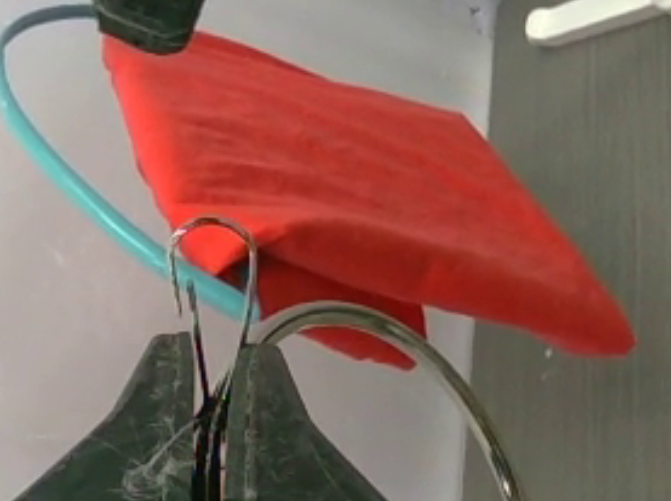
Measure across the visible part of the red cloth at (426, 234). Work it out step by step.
Physical size ≈ 27.0 cm
Edges: (131, 139), (608, 293)
Apparent size = √((608 - 131)² + (293 - 139)²) = 501 px
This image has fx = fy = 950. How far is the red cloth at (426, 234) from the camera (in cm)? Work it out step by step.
Depth = focal length · physical size / apparent size = 950 · 27.0 / 501 = 51.2 cm
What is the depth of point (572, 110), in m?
0.807
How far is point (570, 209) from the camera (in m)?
0.774
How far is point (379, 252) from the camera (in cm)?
44.0
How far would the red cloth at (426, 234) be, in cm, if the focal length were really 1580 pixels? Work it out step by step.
Depth = focal length · physical size / apparent size = 1580 · 27.0 / 501 = 85.1 cm
